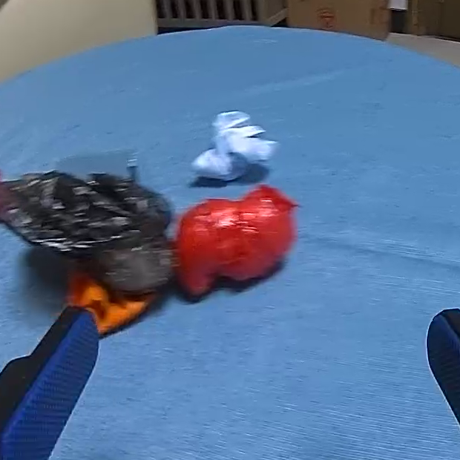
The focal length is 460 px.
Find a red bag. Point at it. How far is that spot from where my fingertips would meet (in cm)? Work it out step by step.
Where the fingertips would meet: pixel (260, 309), depth: about 12.9 cm
Red bag: pixel (237, 240), depth: about 24.4 cm
Forward = object depth - fingertip depth = 24.4 - 12.9 = 11.5 cm
Right of the fingertips: about -1.2 cm
Down from the fingertips: about -0.6 cm
Total distance = sqrt(forward^2 + right^2 + down^2) = sqrt(11.5^2 + (-1.2)^2 + (-0.6)^2) = 11.6 cm
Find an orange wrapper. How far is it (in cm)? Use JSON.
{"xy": [106, 306], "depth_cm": 23.4}
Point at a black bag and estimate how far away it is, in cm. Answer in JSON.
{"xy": [87, 217], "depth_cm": 22.2}
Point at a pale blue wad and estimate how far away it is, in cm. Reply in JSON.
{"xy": [232, 149], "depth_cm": 33.8}
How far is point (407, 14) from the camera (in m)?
2.307
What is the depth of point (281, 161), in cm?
37.2
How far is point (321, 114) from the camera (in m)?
0.429
